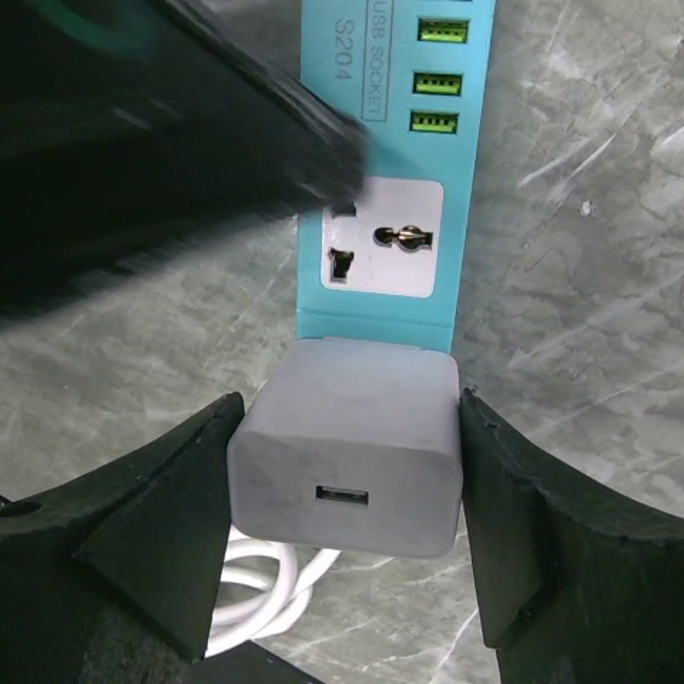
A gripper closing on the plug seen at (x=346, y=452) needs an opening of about 5.0 centimeters.
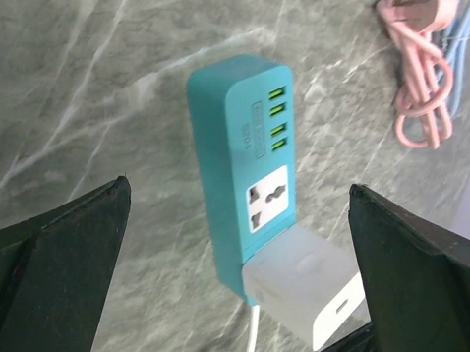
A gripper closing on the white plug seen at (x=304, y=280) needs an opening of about 6.4 centimeters.
